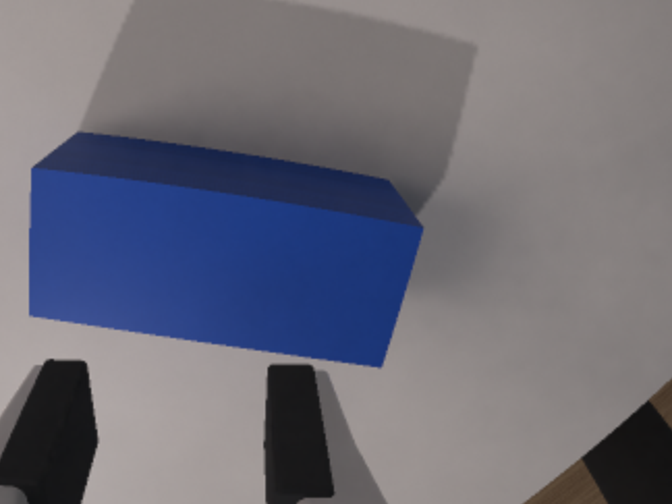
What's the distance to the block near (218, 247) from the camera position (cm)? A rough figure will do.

13 centimetres.

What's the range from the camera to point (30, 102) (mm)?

153 millimetres.

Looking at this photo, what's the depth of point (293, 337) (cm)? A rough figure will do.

15 centimetres.

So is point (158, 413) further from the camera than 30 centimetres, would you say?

Nope.

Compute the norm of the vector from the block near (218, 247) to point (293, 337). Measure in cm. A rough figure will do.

3 centimetres.

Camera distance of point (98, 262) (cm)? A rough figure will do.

13 centimetres.

